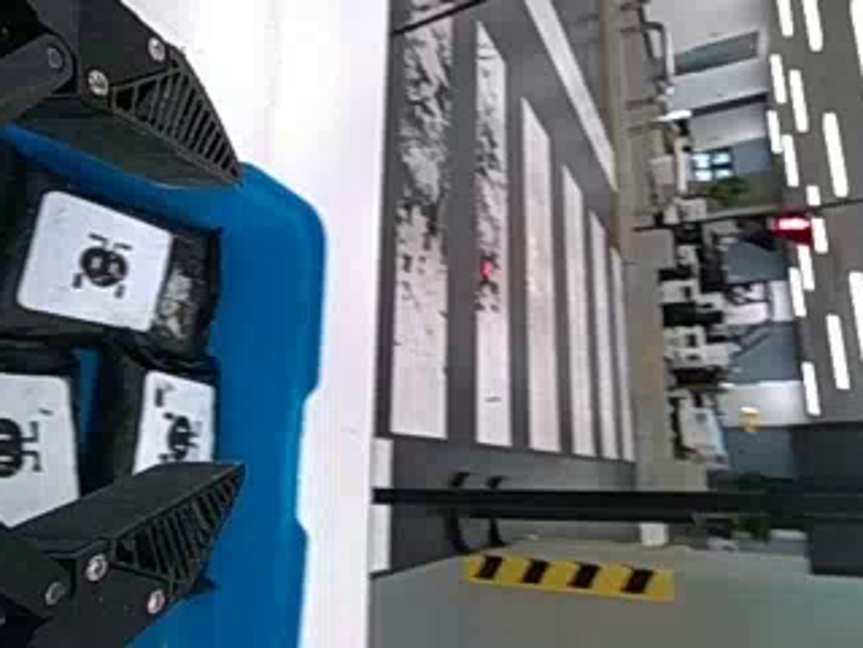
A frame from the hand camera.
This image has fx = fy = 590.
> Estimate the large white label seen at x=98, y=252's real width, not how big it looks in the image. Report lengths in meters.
~0.066 meters
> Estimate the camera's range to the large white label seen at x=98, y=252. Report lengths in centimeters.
~29.0 centimeters
